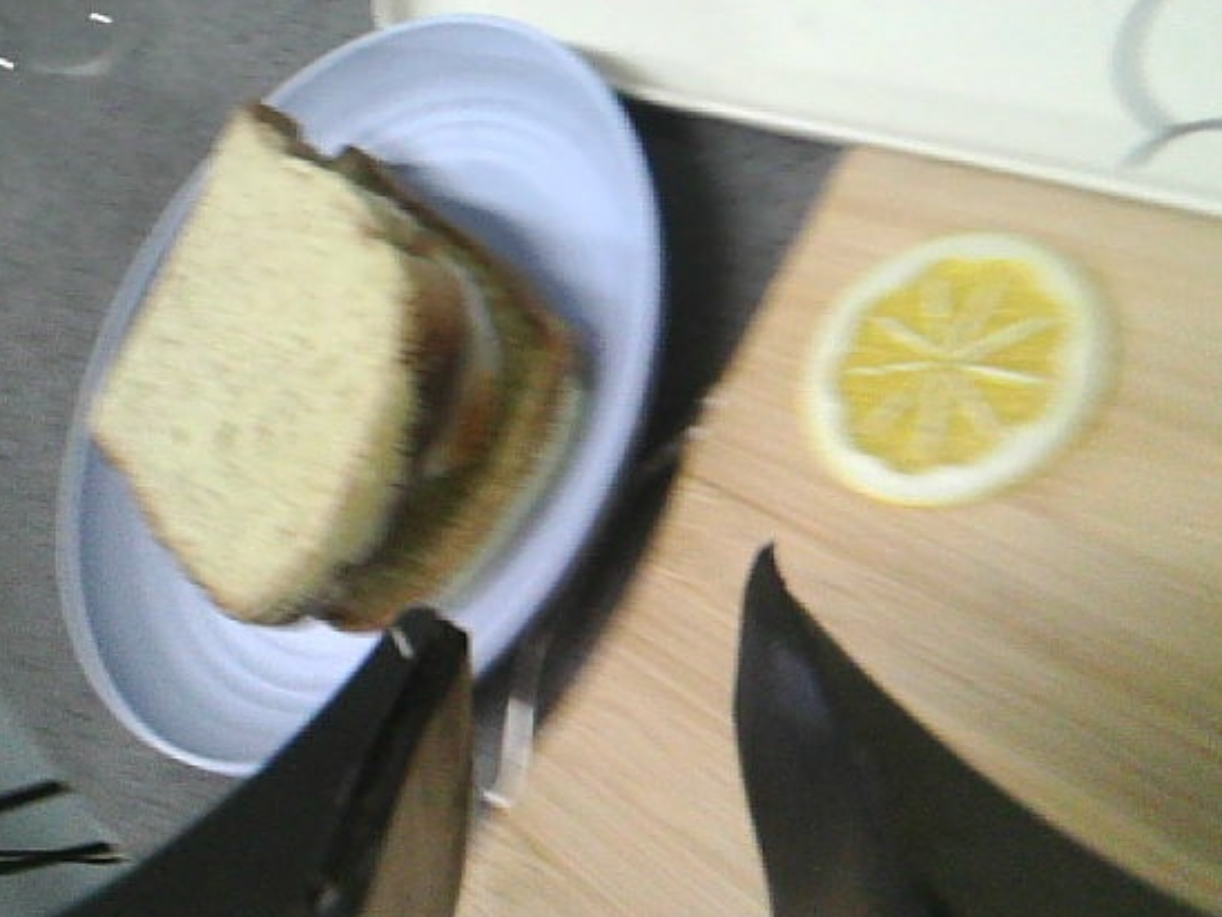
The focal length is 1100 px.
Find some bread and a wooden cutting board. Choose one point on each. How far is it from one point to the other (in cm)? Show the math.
Bread: at (337, 400), depth ≈ 26.6 cm
Wooden cutting board: at (1084, 628), depth ≈ 20.0 cm
Difference across the image ≈ 15.5 cm
Depth difference = 26.6 − 20.0 = 6.6 cm
Total distance = √(difference across the image² + depth difference²) = √(15.5² + 6.6²) = 16.8 cm
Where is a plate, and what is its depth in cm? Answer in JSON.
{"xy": [496, 121], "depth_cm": 32.9}
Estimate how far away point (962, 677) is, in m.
0.209
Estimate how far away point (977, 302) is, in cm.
22.5
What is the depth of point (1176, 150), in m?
0.226
